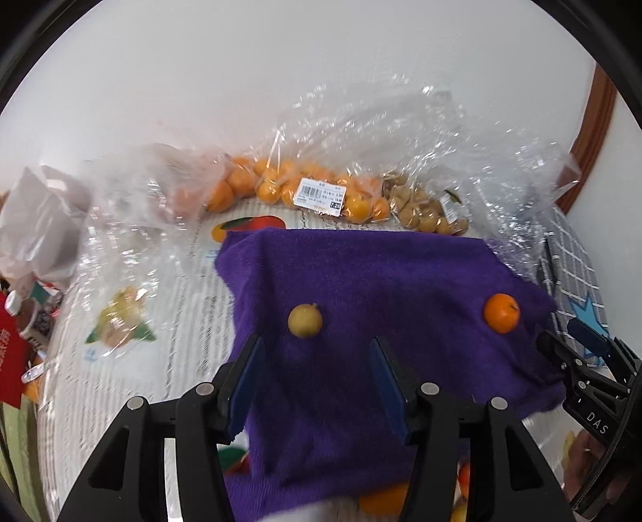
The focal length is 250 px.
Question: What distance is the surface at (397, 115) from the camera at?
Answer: around 26.5 centimeters

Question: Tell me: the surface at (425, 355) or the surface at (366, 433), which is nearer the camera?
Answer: the surface at (366, 433)

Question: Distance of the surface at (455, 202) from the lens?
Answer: around 27.4 centimeters

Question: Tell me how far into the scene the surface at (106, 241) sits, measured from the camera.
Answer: around 17.3 centimeters

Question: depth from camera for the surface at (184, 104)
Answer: around 25.0 centimeters

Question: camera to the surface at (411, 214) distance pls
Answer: around 29.0 centimeters

